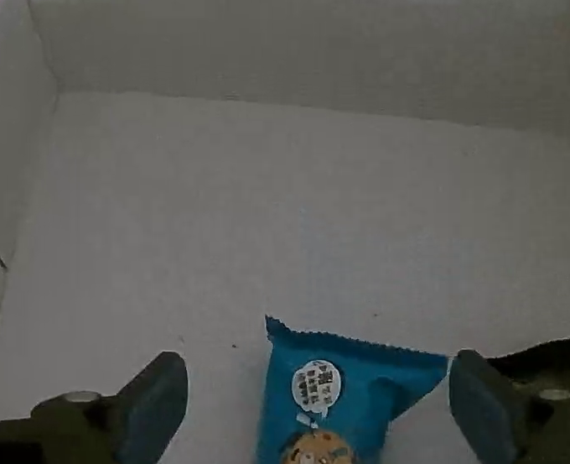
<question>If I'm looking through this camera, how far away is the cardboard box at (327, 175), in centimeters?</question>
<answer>27.5</answer>
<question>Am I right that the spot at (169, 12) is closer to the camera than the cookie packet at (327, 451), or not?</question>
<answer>No.</answer>
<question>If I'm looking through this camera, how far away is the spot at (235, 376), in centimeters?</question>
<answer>23.6</answer>
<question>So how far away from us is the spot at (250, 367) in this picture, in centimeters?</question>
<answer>23.8</answer>
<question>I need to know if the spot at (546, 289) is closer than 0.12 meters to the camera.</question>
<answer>No.</answer>
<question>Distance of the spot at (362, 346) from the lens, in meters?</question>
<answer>0.208</answer>
